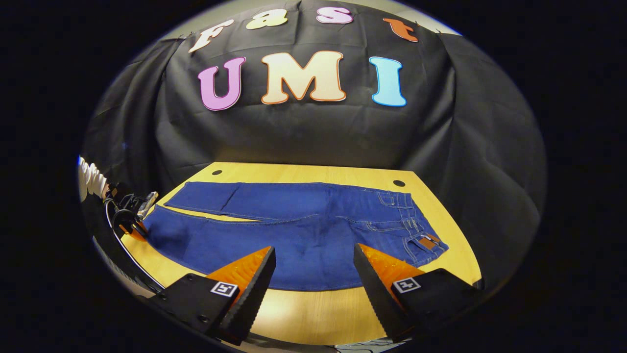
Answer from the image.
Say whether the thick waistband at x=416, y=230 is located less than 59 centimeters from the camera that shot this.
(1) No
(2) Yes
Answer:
2
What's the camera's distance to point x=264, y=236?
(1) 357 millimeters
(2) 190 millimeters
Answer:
1
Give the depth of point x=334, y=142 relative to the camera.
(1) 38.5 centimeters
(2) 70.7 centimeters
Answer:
2
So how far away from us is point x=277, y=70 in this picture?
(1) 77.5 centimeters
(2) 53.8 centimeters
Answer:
2
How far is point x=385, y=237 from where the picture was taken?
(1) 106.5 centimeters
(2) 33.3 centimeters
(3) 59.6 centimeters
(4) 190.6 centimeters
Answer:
2
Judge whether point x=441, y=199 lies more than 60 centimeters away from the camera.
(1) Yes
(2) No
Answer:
1
